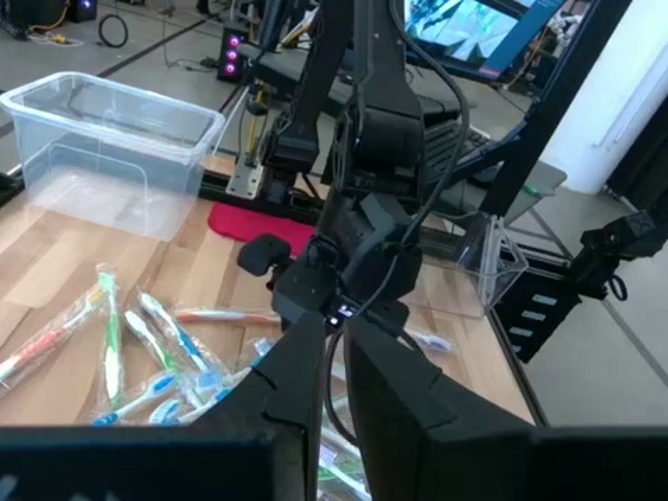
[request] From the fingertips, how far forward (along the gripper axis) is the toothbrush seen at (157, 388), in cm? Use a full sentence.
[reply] The forward offset of the toothbrush seen at (157, 388) from the gripper's fingertips along the gripper's pointing direction is 26.3 cm.
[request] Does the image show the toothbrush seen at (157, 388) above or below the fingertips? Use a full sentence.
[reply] The toothbrush seen at (157, 388) appears below the fingertips in the image.
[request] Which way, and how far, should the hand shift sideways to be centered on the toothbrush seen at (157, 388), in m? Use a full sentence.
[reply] To line the gripper up with the toothbrush seen at (157, 388), it needs to move 0.141 m to the left.
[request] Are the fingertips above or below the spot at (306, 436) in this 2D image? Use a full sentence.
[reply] The fingertips appear above the spot at (306, 436) in the 2D image.
